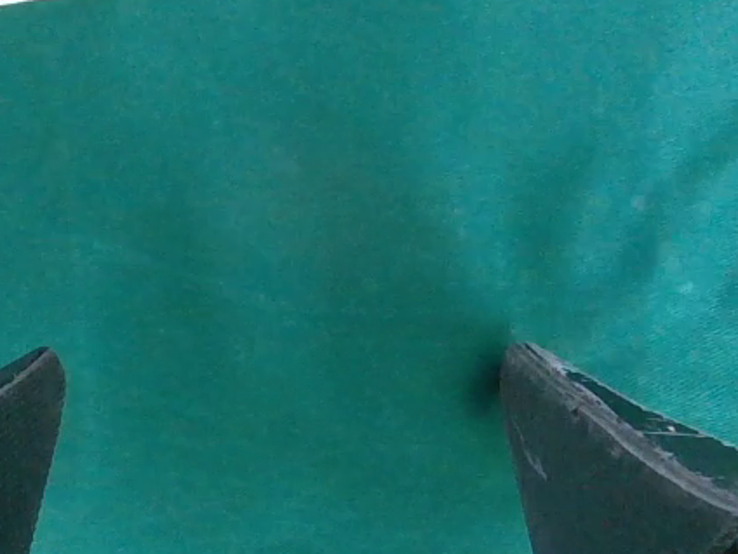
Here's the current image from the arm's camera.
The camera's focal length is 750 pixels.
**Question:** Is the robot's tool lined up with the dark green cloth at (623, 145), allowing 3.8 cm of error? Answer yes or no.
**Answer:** no

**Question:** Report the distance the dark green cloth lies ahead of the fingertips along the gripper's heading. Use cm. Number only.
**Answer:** 2.9

